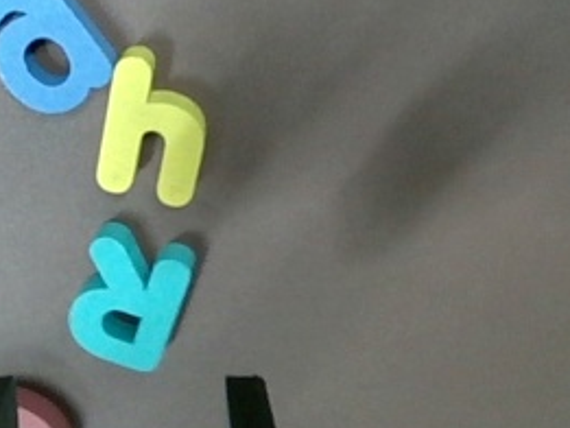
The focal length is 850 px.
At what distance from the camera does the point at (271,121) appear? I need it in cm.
20 centimetres
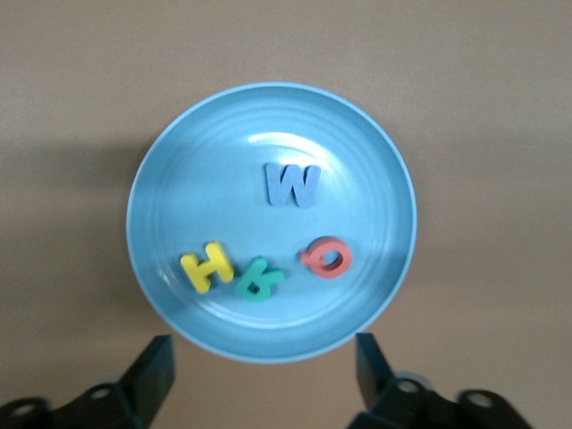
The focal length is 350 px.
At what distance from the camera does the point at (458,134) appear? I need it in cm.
26 centimetres
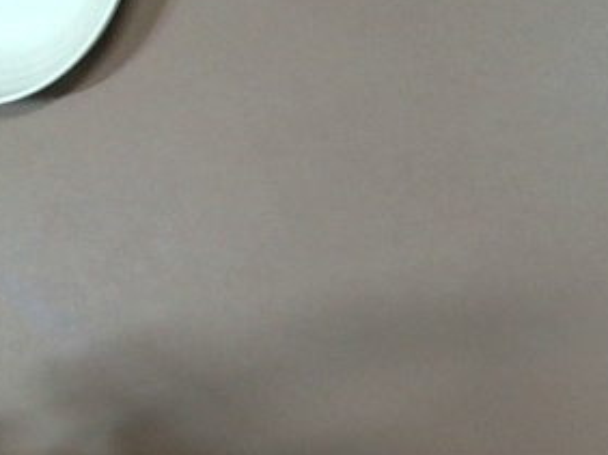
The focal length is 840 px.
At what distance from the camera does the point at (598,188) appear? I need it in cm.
41 centimetres
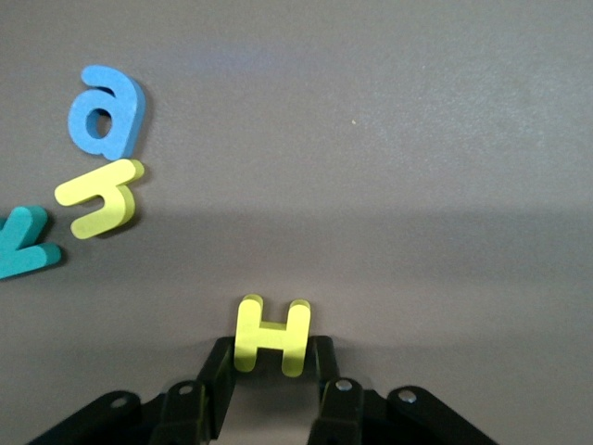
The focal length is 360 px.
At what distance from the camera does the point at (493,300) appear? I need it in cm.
15 centimetres
